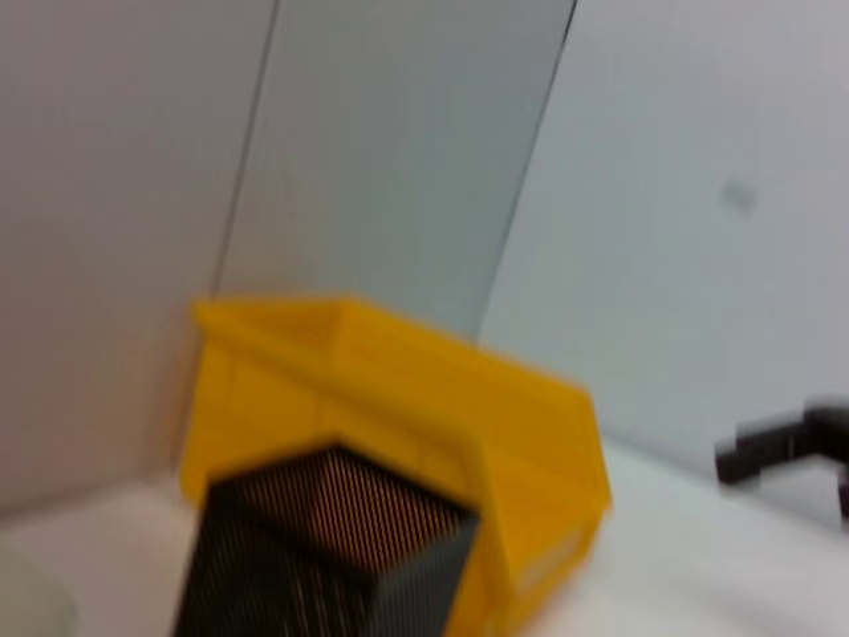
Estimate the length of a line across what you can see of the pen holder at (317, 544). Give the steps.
Physical span ~ 9.8 cm
Opposite edges: (195, 542), (472, 542)
Span in the image = 472 - 195 = 277 px
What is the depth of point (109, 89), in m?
0.372
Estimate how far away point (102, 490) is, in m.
0.448
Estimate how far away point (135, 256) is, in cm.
41.4
